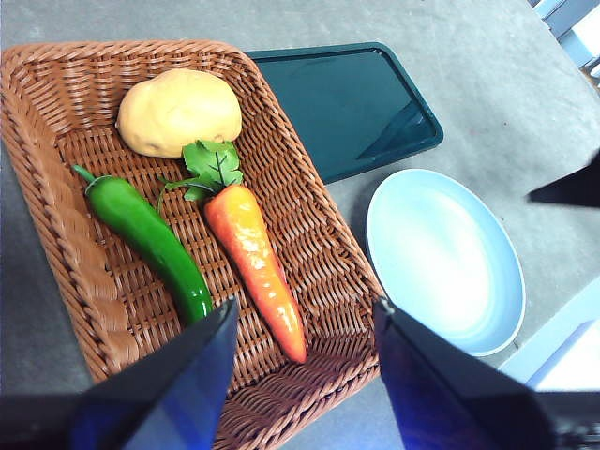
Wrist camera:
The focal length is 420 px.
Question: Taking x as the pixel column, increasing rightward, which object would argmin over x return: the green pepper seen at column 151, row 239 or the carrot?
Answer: the green pepper

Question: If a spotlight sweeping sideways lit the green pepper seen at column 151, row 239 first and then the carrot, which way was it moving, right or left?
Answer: right

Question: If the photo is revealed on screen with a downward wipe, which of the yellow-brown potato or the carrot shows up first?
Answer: the yellow-brown potato

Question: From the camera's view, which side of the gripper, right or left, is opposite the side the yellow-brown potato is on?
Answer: right

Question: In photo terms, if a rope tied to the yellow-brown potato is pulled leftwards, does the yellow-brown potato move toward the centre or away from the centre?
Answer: away from the centre

